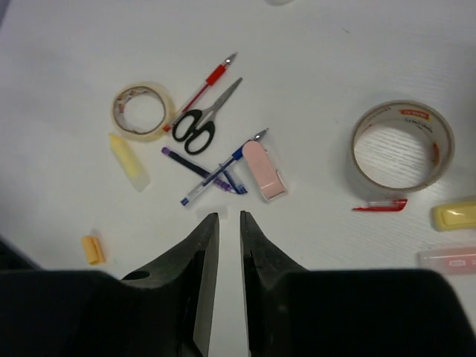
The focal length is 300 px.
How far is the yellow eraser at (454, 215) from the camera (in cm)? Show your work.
Actual size ≈ 2.3 cm
Edge pixels: (453, 203), (456, 229)
Size in pixels = √((456 − 453)² + (229 − 203)²) = 26 px
Distance = focal length × actual size ÷ size in pixels = 300 × 2.3 ÷ 26 = 26.5 cm
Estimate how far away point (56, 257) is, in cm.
44.3
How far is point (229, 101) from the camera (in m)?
0.371
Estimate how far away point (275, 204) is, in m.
0.335
